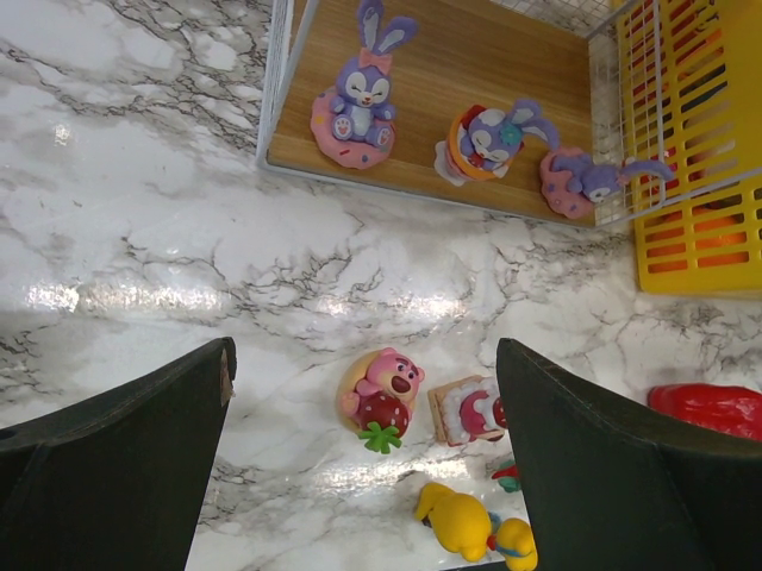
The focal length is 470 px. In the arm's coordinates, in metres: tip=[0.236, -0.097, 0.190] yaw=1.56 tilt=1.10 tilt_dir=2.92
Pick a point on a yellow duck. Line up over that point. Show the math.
Yellow duck: at (467, 529)
Spot straight below the gripper: (275, 364)
Error right in the image ≈ 0.115 m
Error up in the image ≈ -0.103 m
Image right, in the arm's axes = (cos(yaw), sin(yaw)) = (cos(1.56), sin(1.56)) = (0.011, 1.000)
Image up, in the arm's axes = (-sin(yaw), cos(yaw)) = (-1.000, 0.011)
Move = error right * image right + error up * image up = 0.115 * (0.011, 1.000) + (-0.103) * (-1.000, 0.011) = (0.104, 0.114) m
New position = tip + move = (0.236, -0.097) + (0.104, 0.114) = (0.340, 0.017) m
Distance to move = sqrt(0.104^2 + 0.114^2) = 0.154 m
Already lined up (within 0.02 m)? 0.154 >= 0.02, so no
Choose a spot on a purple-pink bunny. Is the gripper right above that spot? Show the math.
Purple-pink bunny: at (363, 83)
Spot straight below the gripper: (275, 364)
Error right in the image ≈ 0.038 m
Error up in the image ≈ 0.177 m
Image right, in the arm's axes = (cos(yaw), sin(yaw)) = (cos(1.56), sin(1.56)) = (0.011, 1.000)
Image up, in the arm's axes = (-sin(yaw), cos(yaw)) = (-1.000, 0.011)
Move = error right * image right + error up * image up = 0.038 * (0.011, 1.000) + 0.177 * (-1.000, 0.011) = (-0.177, 0.040) m
New position = tip + move = (0.236, -0.097) + (-0.177, 0.040) = (0.059, -0.057) m
Distance to move = sqrt((-0.177)^2 + 0.040^2) = 0.181 m
Lined up (within 0.02 m)? 0.181 >= 0.02, so no
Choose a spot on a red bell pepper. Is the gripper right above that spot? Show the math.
Red bell pepper: at (723, 409)
Spot straight below the gripper: (275, 364)
Error right in the image ≈ 0.360 m
Error up in the image ≈ -0.036 m
Image right, in the arm's axes = (cos(yaw), sin(yaw)) = (cos(1.56), sin(1.56)) = (0.011, 1.000)
Image up, in the arm's axes = (-sin(yaw), cos(yaw)) = (-1.000, 0.011)
Move = error right * image right + error up * image up = 0.360 * (0.011, 1.000) + (-0.036) * (-1.000, 0.011) = (0.040, 0.360) m
New position = tip + move = (0.236, -0.097) + (0.040, 0.360) = (0.276, 0.263) m
Distance to move = sqrt(0.040^2 + 0.360^2) = 0.362 m
Lined up (within 0.02 m)? 0.362 >= 0.02, so no
